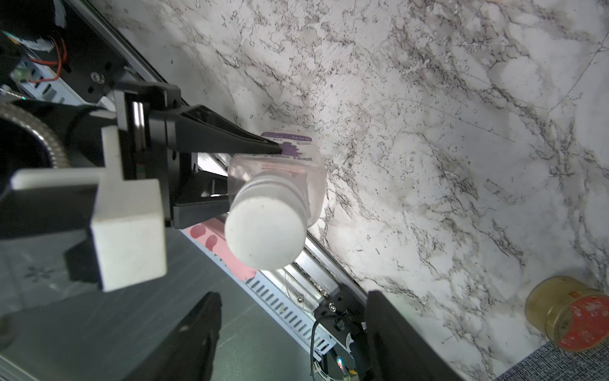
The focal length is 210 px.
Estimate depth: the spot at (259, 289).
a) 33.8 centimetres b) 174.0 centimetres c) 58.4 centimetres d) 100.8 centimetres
a
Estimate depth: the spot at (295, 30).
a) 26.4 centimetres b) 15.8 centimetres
a
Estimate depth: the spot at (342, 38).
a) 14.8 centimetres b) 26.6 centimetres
b
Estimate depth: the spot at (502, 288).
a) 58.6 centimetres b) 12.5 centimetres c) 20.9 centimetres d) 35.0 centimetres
d
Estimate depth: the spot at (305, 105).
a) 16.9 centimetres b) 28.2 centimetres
b
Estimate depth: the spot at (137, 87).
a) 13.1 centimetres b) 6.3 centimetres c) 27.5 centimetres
a
